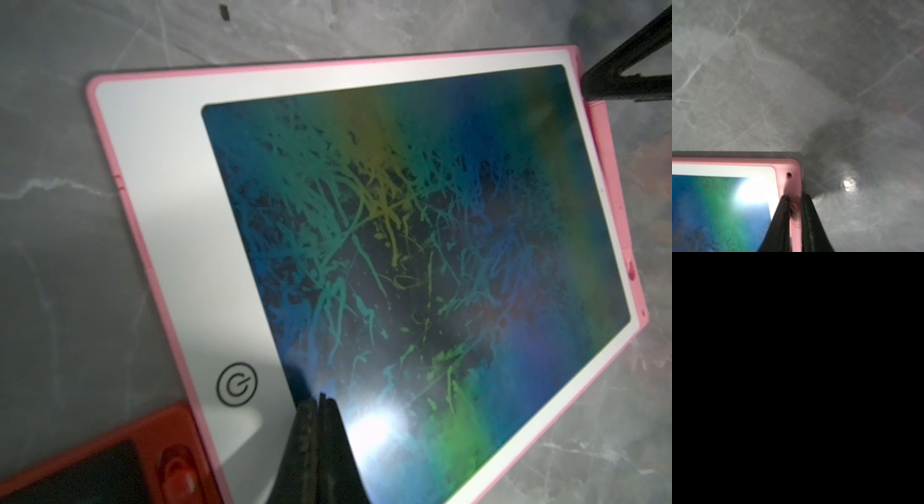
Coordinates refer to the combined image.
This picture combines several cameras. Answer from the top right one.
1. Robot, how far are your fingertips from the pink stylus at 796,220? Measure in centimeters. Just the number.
1.4
